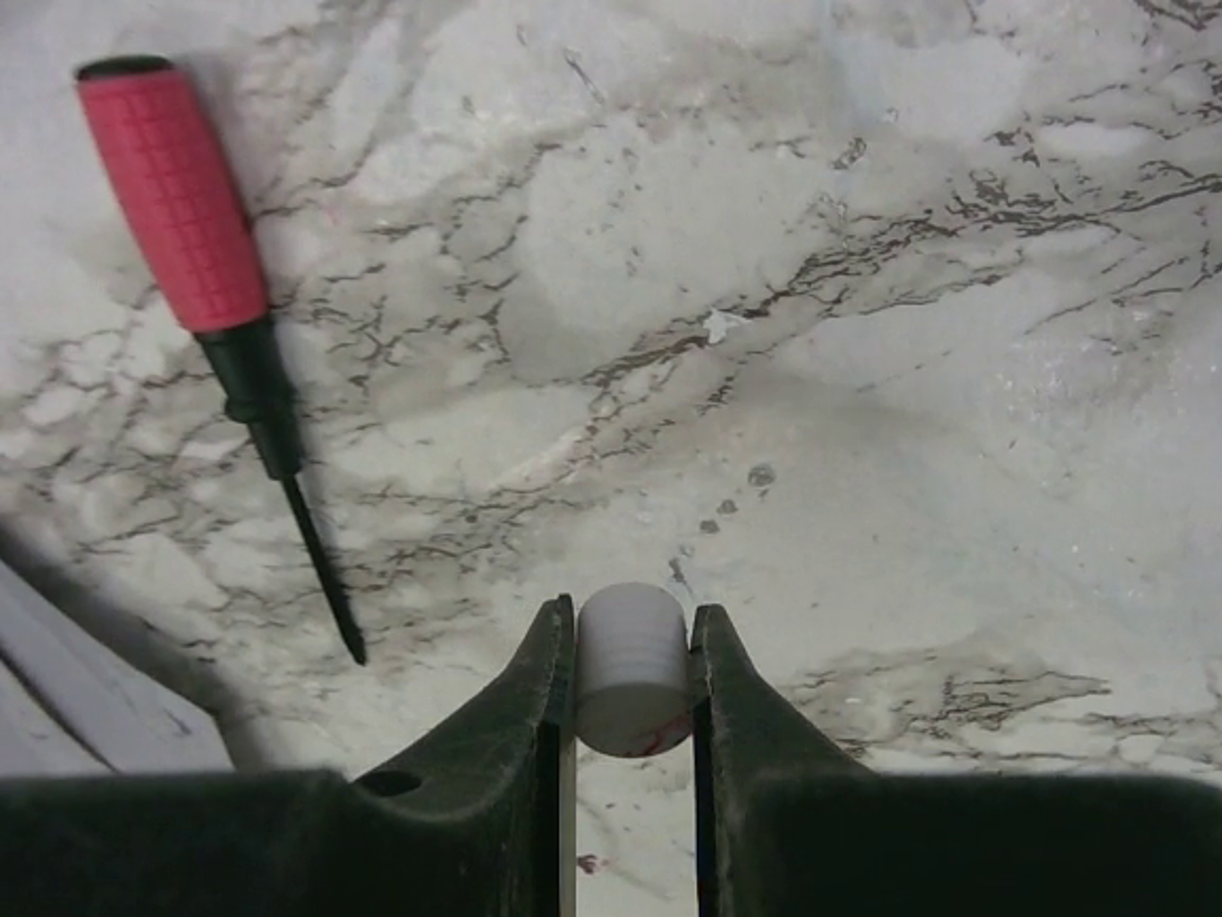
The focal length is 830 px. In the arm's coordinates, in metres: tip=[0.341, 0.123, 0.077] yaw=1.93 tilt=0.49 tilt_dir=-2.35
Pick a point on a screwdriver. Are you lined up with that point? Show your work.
Screwdriver: pixel (157, 142)
Spot straight below the gripper: (715, 490)
Offset right in the image ≈ -0.112 m
Offset up in the image ≈ 0.082 m
Image right, in the arm's axes = (cos(yaw), sin(yaw)) = (cos(1.93), sin(1.93)) = (-0.352, 0.936)
Image up, in the arm's axes = (-sin(yaw), cos(yaw)) = (-0.936, -0.352)
Move = offset right × image right + offset up × image up = -0.112 × (-0.352, 0.936) + 0.082 × (-0.936, -0.352) = (-0.037, -0.134) m
Target = tip + move = (0.341, 0.123) + (-0.037, -0.134) = (0.304, -0.011) m
Length of the move = √((-0.037)² + (-0.134)²) = 0.139 m
Lined up (within 0.02 m)? 0.139 ≥ 0.02, so no
